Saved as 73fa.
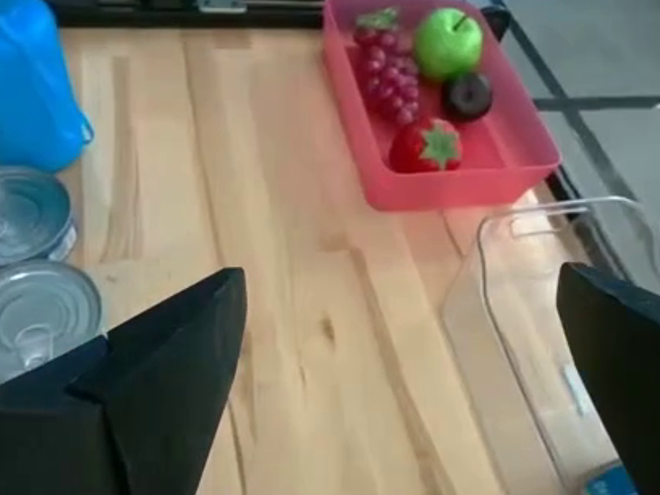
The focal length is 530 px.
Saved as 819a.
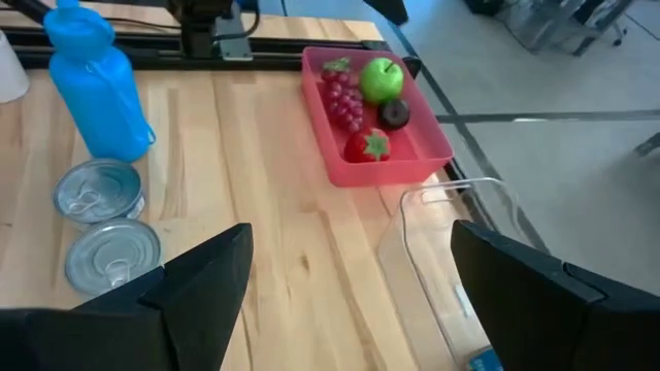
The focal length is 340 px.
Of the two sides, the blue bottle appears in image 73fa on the left.
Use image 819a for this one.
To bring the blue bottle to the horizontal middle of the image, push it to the right.
